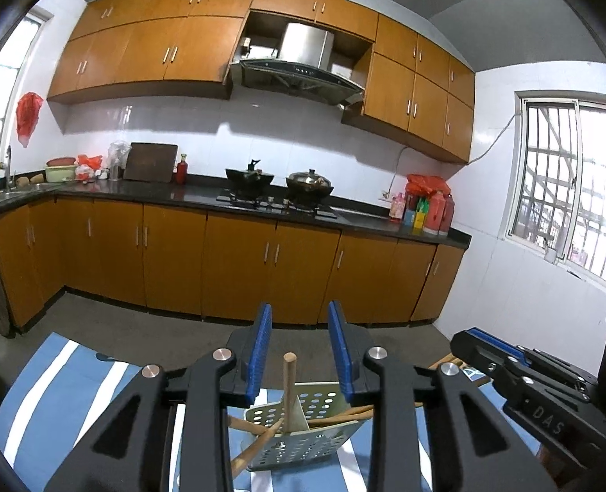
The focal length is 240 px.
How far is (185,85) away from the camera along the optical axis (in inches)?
45.80

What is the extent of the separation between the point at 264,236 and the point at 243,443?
3.639 ft

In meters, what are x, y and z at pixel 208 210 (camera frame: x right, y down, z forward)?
(-0.490, -0.186, 1.179)

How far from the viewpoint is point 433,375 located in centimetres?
7.1

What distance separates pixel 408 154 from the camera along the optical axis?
190.3 centimetres

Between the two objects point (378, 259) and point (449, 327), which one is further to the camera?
point (449, 327)

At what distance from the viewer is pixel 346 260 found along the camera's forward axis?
4.749 ft

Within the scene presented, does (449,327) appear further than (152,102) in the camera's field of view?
Yes

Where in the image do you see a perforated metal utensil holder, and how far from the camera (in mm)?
[301, 435], 181 mm

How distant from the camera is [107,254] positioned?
1098 mm

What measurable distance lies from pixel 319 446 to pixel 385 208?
2.000 meters

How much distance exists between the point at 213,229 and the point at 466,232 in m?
1.899

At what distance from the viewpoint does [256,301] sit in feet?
4.653

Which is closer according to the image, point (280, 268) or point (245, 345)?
point (245, 345)

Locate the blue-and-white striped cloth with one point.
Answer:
(58, 388)

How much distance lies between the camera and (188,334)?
49.16 inches

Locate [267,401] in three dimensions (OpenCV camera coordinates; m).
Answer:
(-0.059, 0.262, 0.343)

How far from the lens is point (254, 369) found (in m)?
0.077

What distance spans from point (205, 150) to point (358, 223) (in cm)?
120.2
